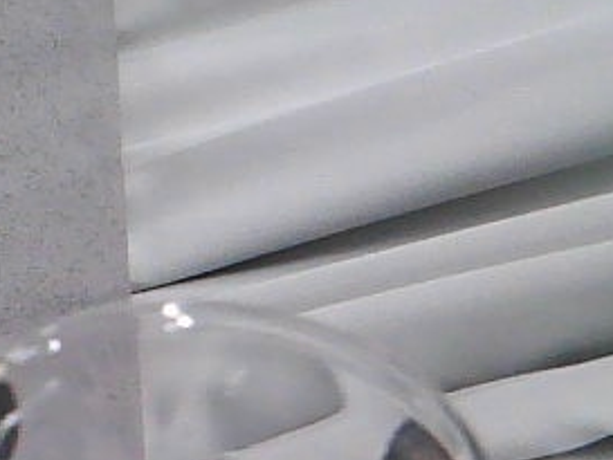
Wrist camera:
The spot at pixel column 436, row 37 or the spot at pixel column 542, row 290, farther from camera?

The spot at pixel column 436, row 37.

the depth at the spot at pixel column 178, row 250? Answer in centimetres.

67.8 centimeters.

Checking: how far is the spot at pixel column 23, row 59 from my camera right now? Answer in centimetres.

59.9 centimeters.

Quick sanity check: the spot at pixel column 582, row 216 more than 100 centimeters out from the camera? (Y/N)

N.

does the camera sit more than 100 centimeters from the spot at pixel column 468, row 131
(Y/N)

N.

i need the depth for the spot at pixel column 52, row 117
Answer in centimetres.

61.8 centimeters.

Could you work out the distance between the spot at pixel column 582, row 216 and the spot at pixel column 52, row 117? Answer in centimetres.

29.6 centimeters.

